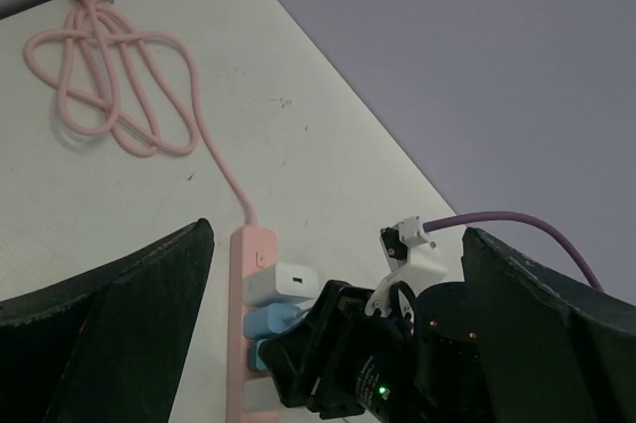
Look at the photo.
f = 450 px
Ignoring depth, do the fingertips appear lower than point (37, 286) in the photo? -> No.
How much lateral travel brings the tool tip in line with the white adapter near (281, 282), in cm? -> That's 6.4 centimeters left.
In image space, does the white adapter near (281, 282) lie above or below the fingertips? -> In the picture, the white adapter near (281, 282) is below the fingertips.
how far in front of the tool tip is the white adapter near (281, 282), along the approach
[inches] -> 4.4 inches more.
